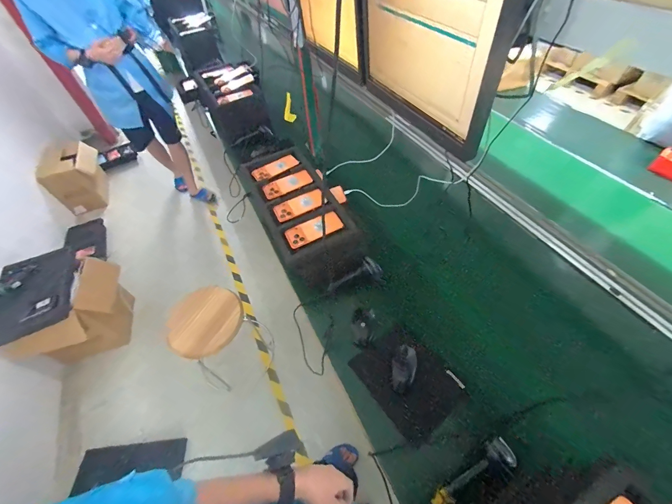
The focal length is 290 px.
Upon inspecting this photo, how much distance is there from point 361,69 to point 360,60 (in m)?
0.021

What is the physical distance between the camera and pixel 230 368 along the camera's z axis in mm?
1402

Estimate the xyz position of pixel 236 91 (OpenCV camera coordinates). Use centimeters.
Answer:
(-44.6, -71.8, 128.6)

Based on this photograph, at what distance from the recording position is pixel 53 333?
3.823 ft

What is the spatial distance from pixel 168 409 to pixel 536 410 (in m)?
1.439

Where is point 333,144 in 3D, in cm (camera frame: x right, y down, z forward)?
(-1.2, -45.8, 121.7)

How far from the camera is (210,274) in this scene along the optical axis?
167.5cm

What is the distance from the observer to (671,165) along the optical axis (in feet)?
3.428

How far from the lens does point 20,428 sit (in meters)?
1.134

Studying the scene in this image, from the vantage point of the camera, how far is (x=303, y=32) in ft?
3.023

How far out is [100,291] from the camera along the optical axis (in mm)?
1258

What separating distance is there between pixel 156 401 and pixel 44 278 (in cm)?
71.1

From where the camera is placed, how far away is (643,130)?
124.8 centimetres

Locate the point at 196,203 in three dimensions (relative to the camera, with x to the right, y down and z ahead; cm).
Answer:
(-95.3, -33.4, 196.2)

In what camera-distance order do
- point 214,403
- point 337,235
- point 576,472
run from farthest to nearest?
point 214,403 > point 337,235 > point 576,472

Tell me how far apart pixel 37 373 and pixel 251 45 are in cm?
174.7

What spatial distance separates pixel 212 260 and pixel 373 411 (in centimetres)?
136.1

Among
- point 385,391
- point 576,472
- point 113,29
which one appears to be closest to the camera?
point 576,472

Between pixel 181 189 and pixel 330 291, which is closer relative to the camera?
pixel 330 291

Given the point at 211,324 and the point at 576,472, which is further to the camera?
the point at 211,324

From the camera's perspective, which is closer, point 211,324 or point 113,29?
point 211,324

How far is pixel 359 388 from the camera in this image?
2.349 ft

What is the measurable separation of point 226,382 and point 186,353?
39.1 cm
